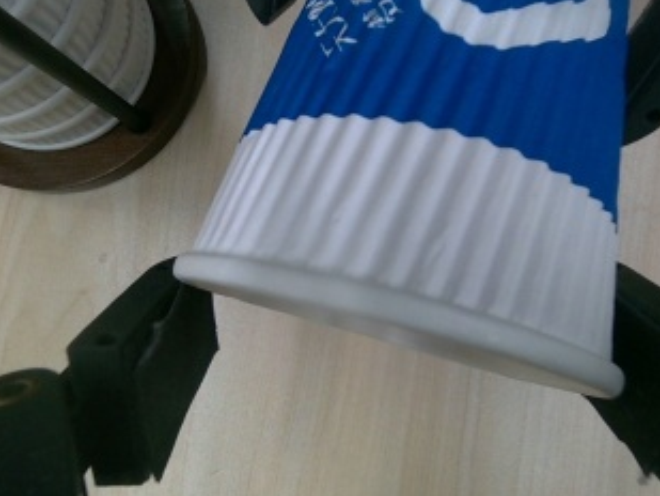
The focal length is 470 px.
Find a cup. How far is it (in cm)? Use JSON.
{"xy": [415, 210], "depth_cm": 5.5}
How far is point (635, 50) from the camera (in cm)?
9.1
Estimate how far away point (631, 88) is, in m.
0.090
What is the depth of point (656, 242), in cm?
18.5
